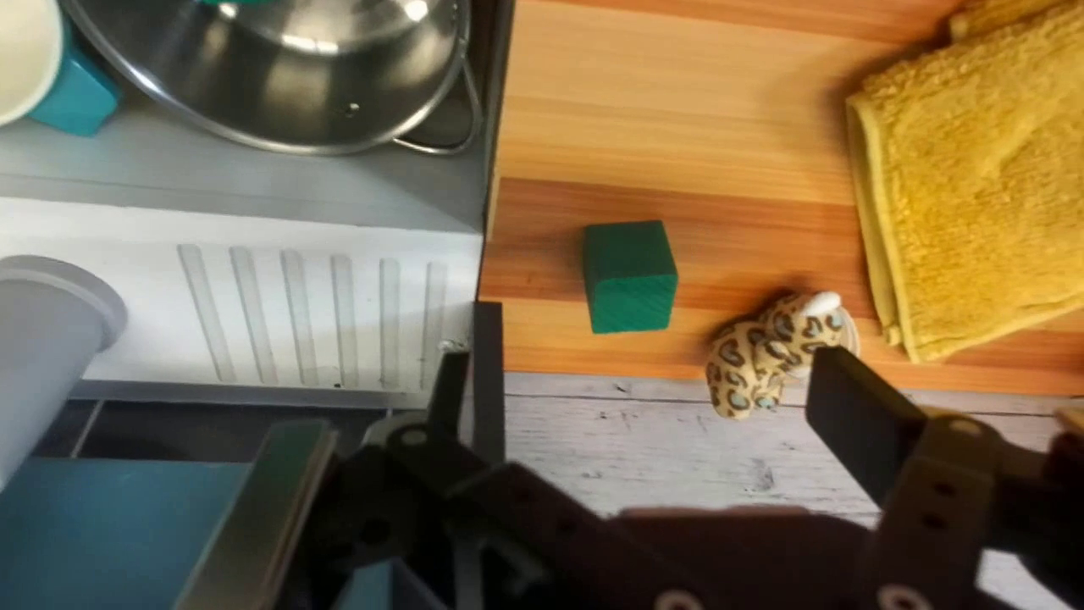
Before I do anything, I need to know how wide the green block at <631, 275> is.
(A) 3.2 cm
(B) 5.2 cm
(A) 3.2 cm

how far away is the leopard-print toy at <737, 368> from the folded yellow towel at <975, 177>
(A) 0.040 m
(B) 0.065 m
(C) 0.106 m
(C) 0.106 m

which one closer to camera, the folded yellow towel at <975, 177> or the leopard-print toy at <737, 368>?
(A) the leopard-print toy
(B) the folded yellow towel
(B) the folded yellow towel

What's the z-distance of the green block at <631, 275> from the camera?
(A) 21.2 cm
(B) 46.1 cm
(A) 21.2 cm

